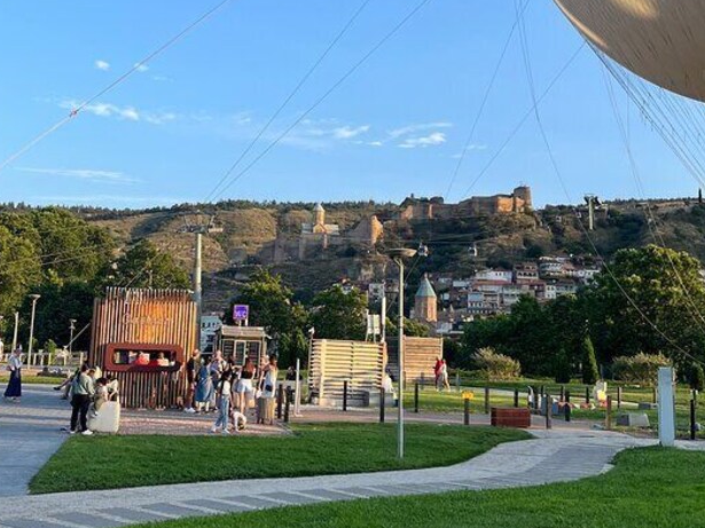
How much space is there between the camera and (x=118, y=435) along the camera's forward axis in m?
15.6

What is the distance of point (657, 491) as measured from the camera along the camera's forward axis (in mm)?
10142

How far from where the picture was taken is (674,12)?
13477 millimetres

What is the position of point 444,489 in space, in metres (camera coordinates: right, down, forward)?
(1.27, 3.13, 10.77)

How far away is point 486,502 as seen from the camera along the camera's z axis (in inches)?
355

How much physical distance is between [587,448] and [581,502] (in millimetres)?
8759

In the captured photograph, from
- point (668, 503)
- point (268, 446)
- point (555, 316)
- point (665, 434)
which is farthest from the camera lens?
point (555, 316)

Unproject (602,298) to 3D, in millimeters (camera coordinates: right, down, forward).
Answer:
(18605, 2557, 57343)

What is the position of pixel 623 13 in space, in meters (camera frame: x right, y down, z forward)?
(5.00, -4.64, 14.10)

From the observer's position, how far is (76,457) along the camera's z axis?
12.2 meters

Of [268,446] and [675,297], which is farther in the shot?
[675,297]

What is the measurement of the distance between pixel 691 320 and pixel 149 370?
43.5 metres

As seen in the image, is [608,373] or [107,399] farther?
[608,373]

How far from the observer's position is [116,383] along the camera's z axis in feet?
61.5

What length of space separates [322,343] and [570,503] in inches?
818

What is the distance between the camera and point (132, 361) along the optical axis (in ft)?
73.2

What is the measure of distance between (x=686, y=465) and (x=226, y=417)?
932 cm

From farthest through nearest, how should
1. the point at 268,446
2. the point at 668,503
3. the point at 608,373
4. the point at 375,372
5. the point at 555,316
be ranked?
1. the point at 555,316
2. the point at 608,373
3. the point at 375,372
4. the point at 268,446
5. the point at 668,503

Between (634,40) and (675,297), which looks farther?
(675,297)

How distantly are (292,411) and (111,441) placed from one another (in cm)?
1026

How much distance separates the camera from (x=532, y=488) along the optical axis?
34.7 feet

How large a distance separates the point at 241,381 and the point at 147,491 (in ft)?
28.8

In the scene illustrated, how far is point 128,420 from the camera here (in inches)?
735
